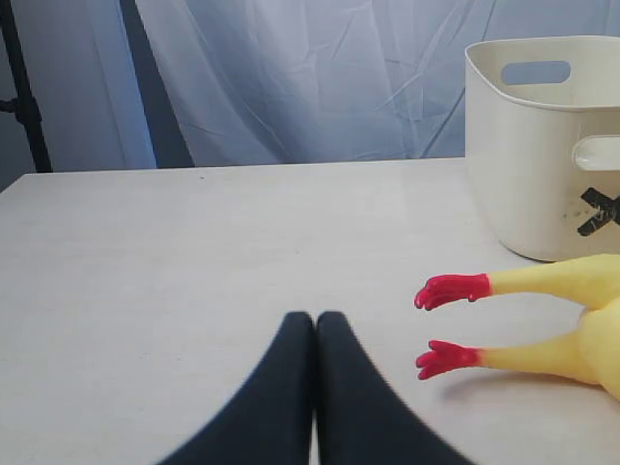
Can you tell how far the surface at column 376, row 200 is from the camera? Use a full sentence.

Looking through the camera, the surface at column 376, row 200 is about 23.6 inches away.

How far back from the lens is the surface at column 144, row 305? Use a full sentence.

The surface at column 144, row 305 is at a depth of 18.1 inches.

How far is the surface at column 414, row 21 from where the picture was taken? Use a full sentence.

Looking through the camera, the surface at column 414, row 21 is about 29.1 inches away.

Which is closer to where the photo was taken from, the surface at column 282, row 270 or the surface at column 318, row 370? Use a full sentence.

Between the surface at column 282, row 270 and the surface at column 318, row 370, the one closer to the camera is the surface at column 318, row 370.

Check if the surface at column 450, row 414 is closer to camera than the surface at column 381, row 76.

Yes

